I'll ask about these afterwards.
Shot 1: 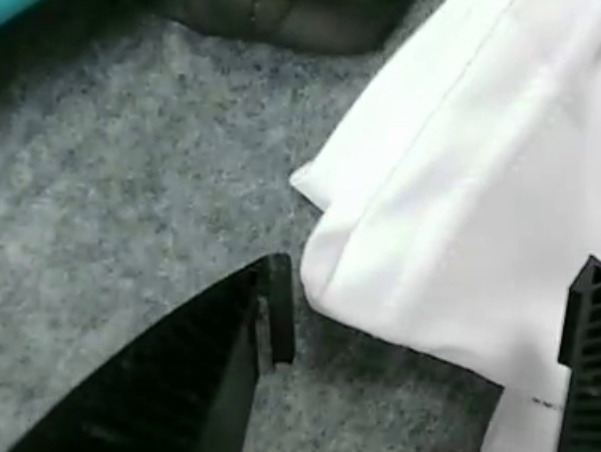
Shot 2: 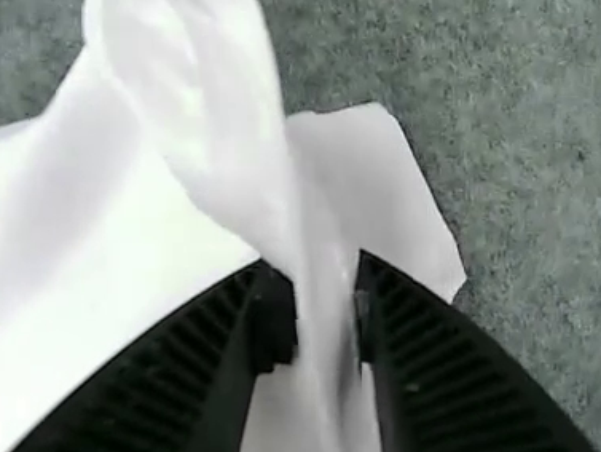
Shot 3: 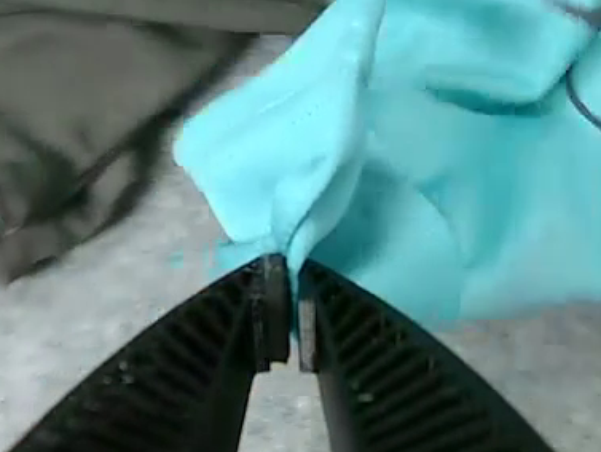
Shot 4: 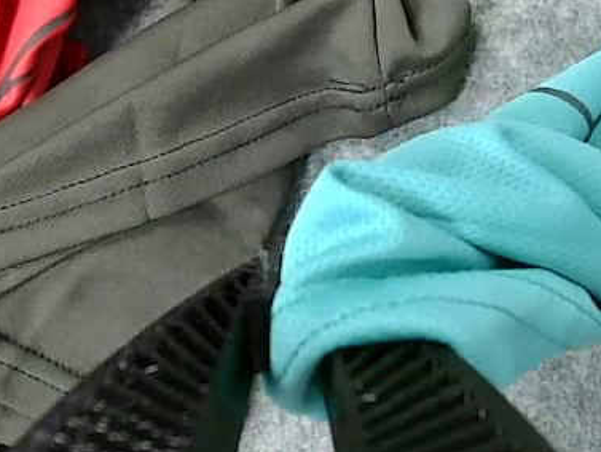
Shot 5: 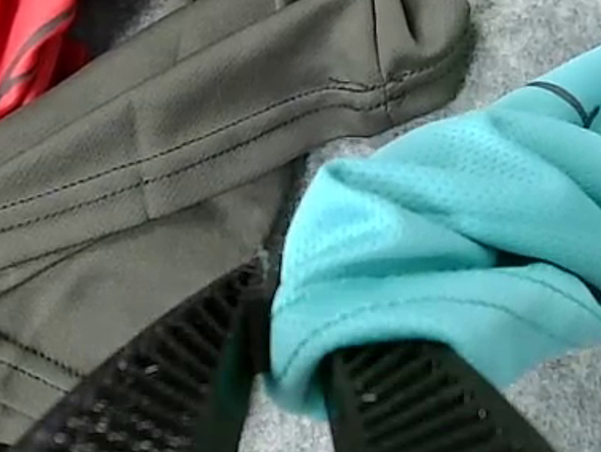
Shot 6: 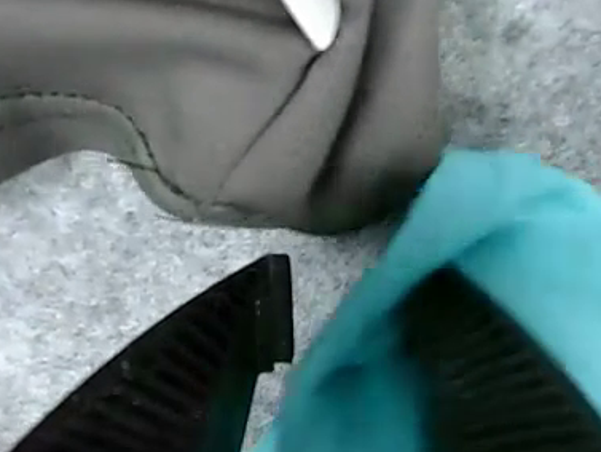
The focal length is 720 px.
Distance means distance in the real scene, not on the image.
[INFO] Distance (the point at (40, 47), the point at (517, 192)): 7.5 centimetres.
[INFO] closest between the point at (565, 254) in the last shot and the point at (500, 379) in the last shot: The point at (500, 379) in the last shot.
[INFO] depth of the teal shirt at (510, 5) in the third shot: 18.6 centimetres.
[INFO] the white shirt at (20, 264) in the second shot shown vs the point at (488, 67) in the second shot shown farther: The point at (488, 67) in the second shot shown.
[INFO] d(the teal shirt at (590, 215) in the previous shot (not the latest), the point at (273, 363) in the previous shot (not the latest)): 6.0 centimetres.
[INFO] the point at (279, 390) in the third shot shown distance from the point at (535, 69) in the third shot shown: 15.2 centimetres.
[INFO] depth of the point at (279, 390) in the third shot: 27.8 centimetres.
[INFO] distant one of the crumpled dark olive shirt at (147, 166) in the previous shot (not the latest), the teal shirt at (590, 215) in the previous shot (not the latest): The crumpled dark olive shirt.
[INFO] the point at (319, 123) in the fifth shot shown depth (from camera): 23.6 centimetres.
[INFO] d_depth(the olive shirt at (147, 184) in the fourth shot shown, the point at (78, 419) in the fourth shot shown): 12.4 centimetres.
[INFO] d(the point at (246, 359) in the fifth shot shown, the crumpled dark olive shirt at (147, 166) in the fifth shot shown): 11.2 centimetres.
